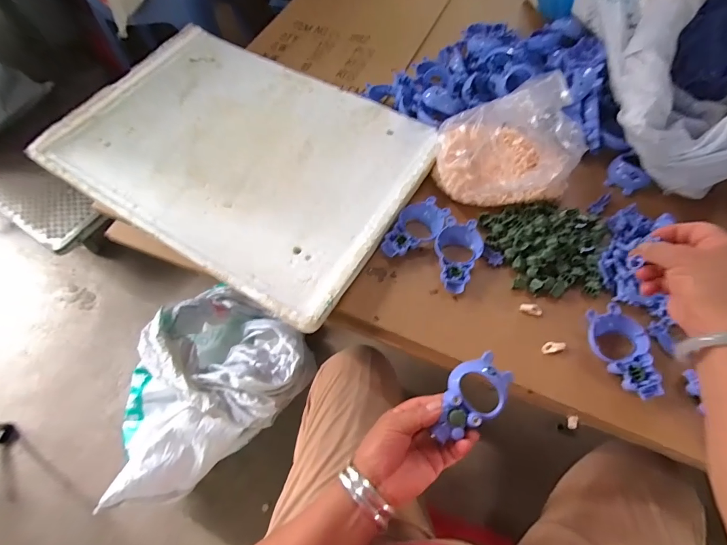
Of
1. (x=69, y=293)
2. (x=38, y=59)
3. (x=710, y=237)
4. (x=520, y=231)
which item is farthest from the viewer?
(x=38, y=59)

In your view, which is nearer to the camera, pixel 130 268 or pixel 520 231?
pixel 520 231

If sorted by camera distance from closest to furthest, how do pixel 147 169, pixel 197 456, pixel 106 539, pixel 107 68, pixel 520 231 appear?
pixel 520 231 → pixel 147 169 → pixel 197 456 → pixel 106 539 → pixel 107 68

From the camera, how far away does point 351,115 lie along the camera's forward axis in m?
0.601

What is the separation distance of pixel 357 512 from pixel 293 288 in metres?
0.256

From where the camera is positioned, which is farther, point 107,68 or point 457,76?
point 107,68

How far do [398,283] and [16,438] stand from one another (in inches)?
39.56

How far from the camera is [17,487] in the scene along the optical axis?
2.724 feet

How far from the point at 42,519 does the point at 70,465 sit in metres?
0.110

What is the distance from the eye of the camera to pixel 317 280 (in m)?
0.473

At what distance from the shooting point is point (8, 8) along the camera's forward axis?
1.100 m

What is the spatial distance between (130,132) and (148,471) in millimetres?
573

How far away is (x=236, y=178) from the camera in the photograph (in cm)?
56.5

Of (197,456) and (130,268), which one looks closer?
(197,456)

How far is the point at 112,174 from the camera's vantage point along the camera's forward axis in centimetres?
56.7

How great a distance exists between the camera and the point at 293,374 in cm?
65.5

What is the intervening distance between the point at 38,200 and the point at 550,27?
1.249 m

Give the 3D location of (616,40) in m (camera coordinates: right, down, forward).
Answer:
(0.381, -0.351, 0.548)

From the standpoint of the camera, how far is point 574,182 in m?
0.546

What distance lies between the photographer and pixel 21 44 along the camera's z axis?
44.77 inches

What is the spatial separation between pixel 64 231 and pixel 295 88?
2.373 ft

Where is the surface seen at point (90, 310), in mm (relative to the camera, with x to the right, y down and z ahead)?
(-760, 107, 1011)

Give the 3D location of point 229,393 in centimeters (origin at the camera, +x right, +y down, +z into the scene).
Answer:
(-24.4, 22.1, 66.1)
